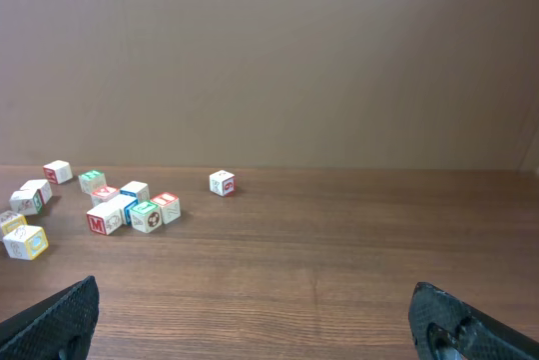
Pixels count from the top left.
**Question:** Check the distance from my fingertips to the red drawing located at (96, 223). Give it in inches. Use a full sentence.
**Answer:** Measured at the fingertips, my distance to the red drawing located at (96, 223) is 15.5 inches.

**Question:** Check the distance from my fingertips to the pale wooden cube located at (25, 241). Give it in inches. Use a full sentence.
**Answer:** Measured at the fingertips, my distance to the pale wooden cube located at (25, 241) is 15.3 inches.

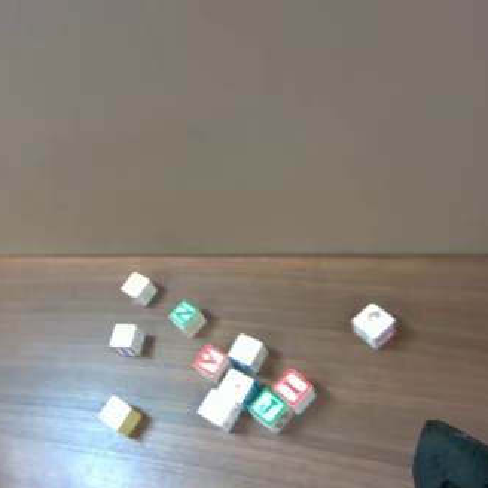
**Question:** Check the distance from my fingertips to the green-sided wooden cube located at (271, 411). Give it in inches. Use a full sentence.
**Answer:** Measured at the fingertips, my distance to the green-sided wooden cube located at (271, 411) is 16.5 inches.

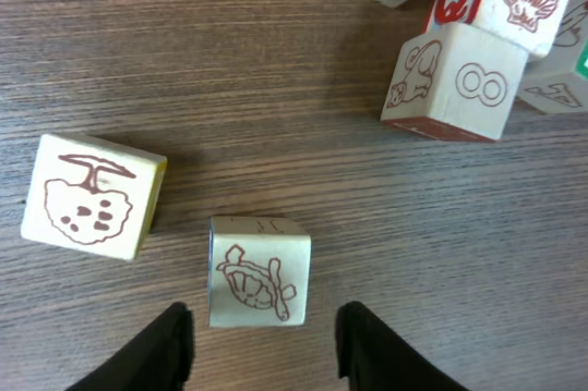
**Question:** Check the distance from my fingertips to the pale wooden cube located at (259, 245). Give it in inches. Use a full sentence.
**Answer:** Measured at the fingertips, my distance to the pale wooden cube located at (259, 245) is 0.9 inches.

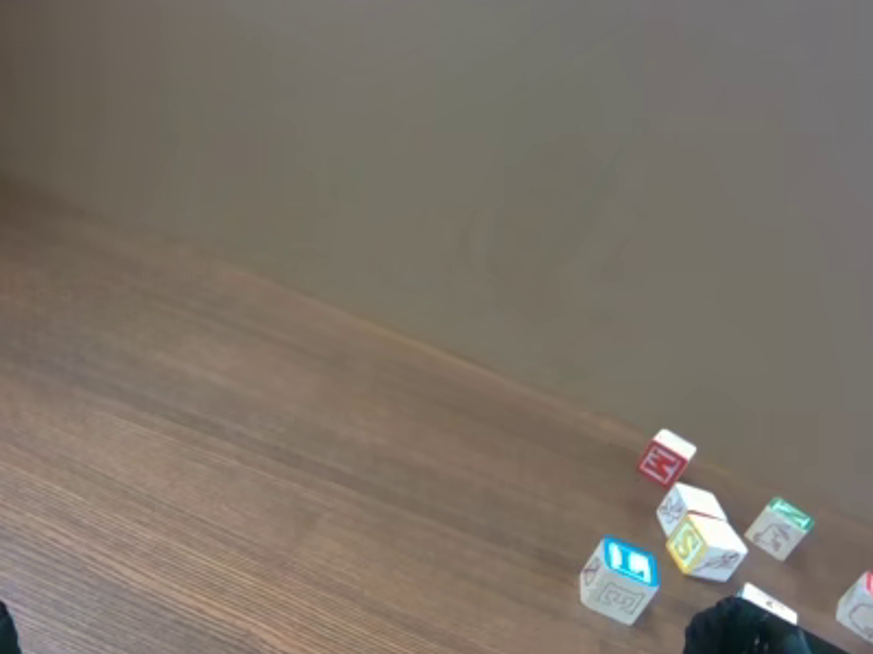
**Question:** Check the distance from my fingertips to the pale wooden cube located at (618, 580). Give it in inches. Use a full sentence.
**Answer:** Measured at the fingertips, my distance to the pale wooden cube located at (618, 580) is 12.7 inches.

